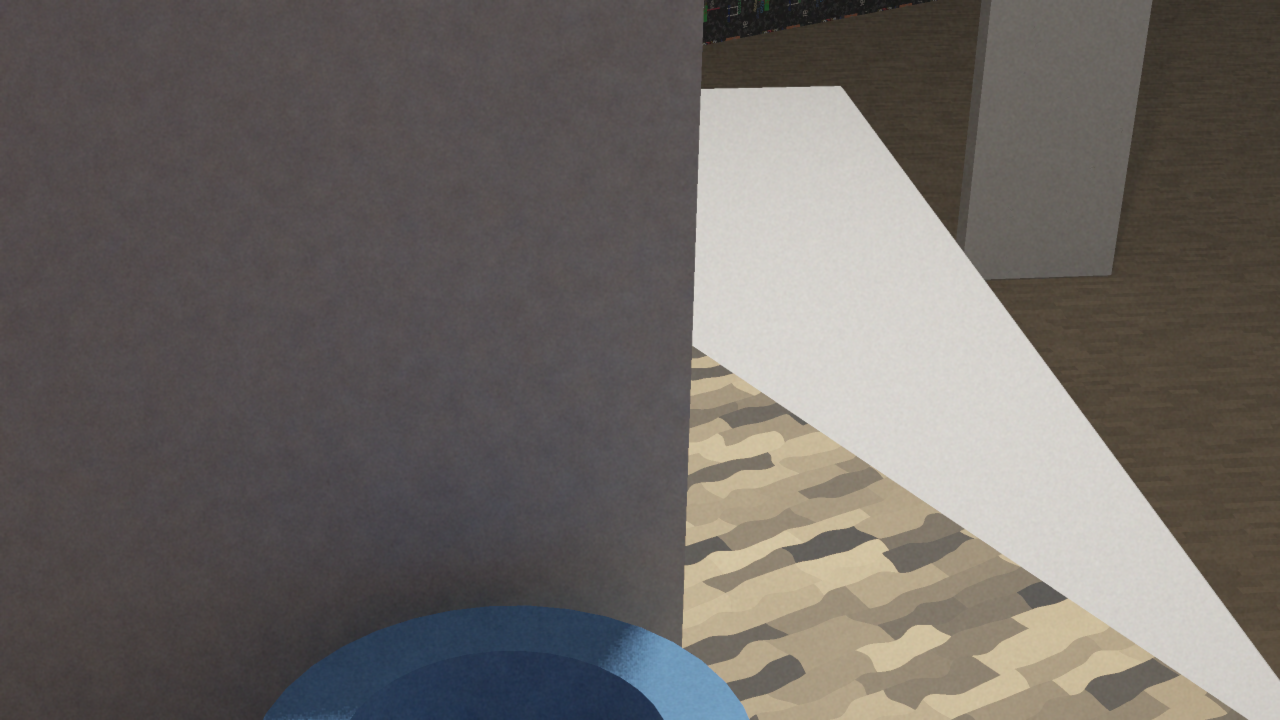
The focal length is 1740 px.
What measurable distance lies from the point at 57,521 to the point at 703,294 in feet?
1.190

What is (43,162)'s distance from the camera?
1.260ft

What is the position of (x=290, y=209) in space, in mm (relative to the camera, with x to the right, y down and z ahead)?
(-80, -35, 401)

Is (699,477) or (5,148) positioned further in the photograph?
(699,477)

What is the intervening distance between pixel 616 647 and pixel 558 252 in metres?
0.098

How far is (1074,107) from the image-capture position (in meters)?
2.456

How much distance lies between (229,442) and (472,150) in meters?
0.094

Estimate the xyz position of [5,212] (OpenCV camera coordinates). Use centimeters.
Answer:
(-14.1, -3.3, 38.7)

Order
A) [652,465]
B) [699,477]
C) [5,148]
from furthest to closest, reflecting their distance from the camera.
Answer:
[699,477] → [652,465] → [5,148]

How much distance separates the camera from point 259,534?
436 millimetres

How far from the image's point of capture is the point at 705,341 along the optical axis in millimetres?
696

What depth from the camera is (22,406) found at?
0.408 metres

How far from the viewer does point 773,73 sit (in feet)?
11.391

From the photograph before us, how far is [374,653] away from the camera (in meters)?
0.425

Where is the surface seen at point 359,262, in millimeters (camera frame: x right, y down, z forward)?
(-66, -23, 410)

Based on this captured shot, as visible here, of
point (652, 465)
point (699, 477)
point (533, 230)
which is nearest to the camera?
point (533, 230)

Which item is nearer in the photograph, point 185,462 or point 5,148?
point 5,148

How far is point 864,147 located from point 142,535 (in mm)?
557

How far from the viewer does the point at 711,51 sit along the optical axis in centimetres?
360.2

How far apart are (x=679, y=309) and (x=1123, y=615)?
0.624 ft

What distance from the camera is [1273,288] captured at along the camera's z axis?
8.396 feet

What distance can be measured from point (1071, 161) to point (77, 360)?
7.334 ft
